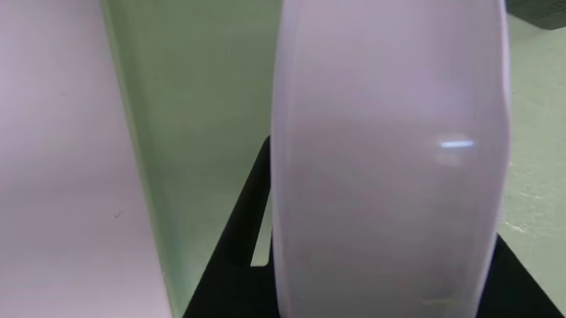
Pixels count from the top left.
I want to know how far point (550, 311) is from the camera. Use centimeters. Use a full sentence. From where the picture was taken, point (550, 311) is about 6.8 cm away.
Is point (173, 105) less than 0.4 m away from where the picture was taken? yes
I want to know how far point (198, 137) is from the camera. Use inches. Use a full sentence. The depth of point (198, 137) is 7.2 in.
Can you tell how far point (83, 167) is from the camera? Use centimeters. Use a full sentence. Looking through the camera, point (83, 167) is about 19.0 cm away.
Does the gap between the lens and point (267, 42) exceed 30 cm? no
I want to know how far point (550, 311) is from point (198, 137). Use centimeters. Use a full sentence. Point (550, 311) and point (198, 137) sit about 14.8 cm from each other.
